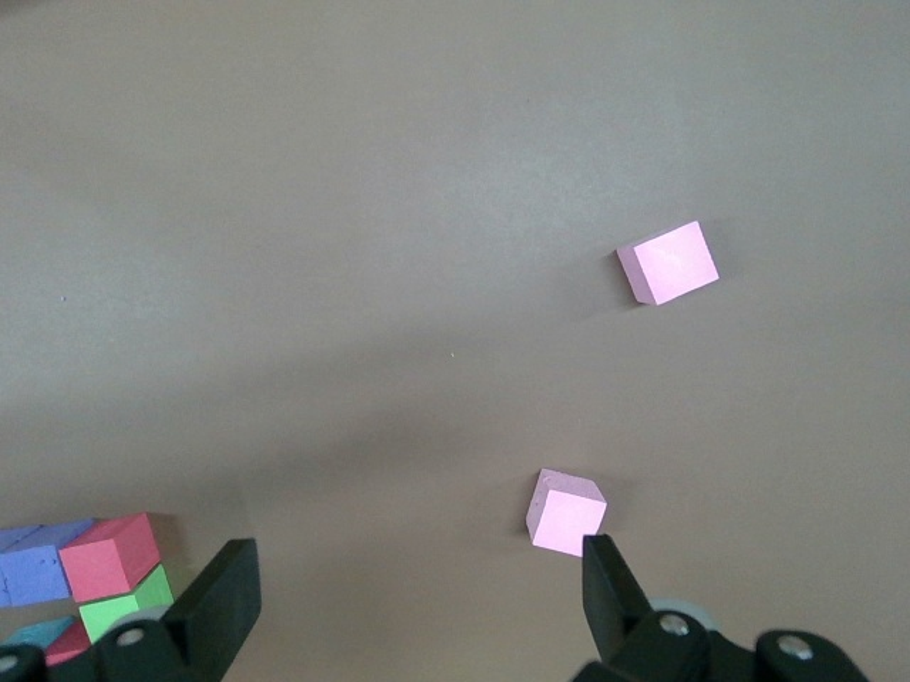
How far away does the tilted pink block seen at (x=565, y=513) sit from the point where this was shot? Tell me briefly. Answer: About 21.3 inches from the camera.
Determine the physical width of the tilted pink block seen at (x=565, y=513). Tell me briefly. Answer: About 3.1 inches, judging by the image.
